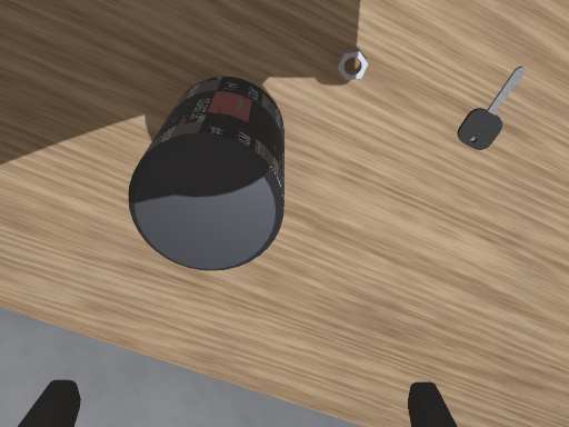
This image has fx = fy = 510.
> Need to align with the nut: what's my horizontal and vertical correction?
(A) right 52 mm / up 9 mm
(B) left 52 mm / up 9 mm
(A)
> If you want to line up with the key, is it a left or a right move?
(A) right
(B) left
(A)
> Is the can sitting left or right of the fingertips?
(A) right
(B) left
(B)
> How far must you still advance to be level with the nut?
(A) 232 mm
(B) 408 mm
(A)
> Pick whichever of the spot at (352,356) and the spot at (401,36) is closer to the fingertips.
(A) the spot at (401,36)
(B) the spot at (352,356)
(A)
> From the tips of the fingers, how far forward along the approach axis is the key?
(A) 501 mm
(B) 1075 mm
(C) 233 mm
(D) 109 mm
(C)
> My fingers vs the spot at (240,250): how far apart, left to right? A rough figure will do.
left 12 mm
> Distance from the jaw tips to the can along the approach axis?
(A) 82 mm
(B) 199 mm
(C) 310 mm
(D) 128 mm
(D)
